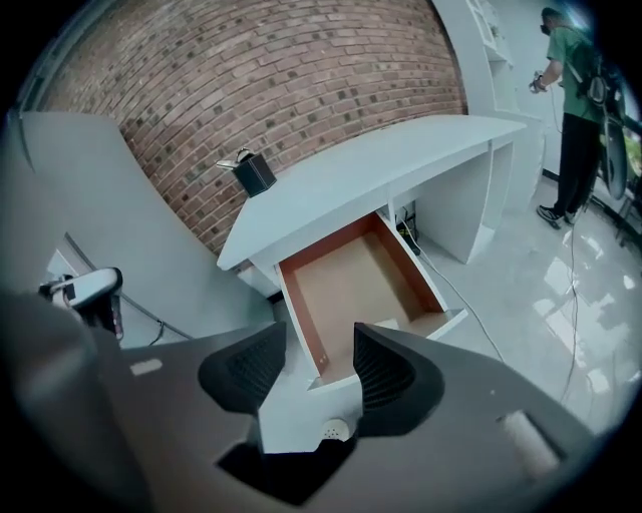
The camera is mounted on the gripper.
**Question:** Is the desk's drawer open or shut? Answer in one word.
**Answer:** Open

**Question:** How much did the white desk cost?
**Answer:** I can't tell the desk's price from this photo.

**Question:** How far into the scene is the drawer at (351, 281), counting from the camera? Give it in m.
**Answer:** 0.419

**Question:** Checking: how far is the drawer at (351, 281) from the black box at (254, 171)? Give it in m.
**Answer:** 0.451

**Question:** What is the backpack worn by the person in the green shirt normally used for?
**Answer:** A backpack is normally used for carrying belongings on one's back.

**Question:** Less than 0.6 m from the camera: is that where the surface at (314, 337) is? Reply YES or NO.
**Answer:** YES

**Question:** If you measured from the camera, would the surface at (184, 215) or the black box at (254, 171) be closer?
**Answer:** black box at (254, 171)

